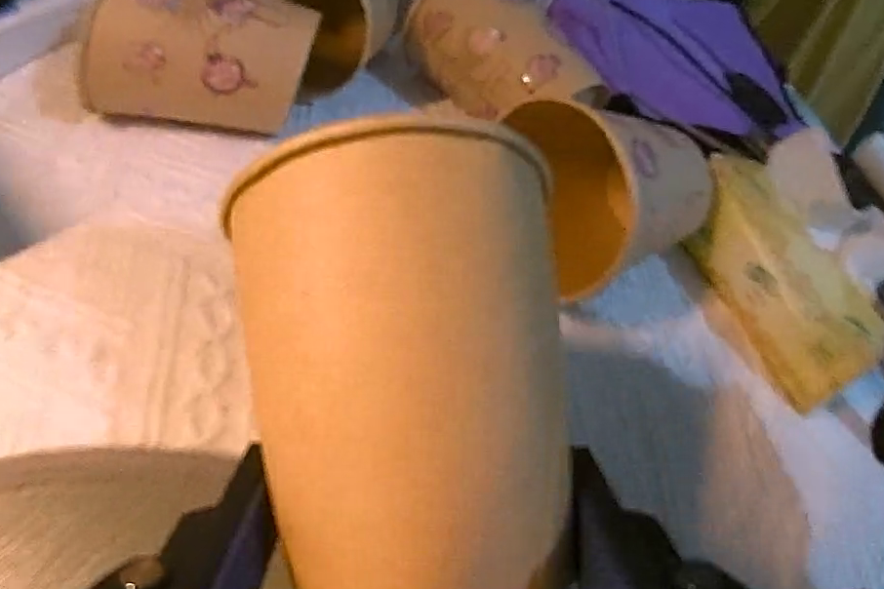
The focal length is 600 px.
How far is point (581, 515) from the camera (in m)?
0.098
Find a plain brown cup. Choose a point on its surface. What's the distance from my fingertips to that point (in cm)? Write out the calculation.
Where the fingertips would meet: at (413, 469), depth: about 13.1 cm
Plain brown cup: at (405, 364), depth: about 8.8 cm
Forward = object depth - fingertip depth = 8.8 - 13.1 = -4.3 cm
Right of the fingertips: about -0.1 cm
Down from the fingertips: about -2.7 cm
Straight-line distance = sqrt(forward^2 + right^2 + down^2) = sqrt((-4.3)^2 + (-0.1)^2 + (-2.7)^2) = 5.1 cm
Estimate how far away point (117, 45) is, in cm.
17.8
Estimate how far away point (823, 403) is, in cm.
23.5
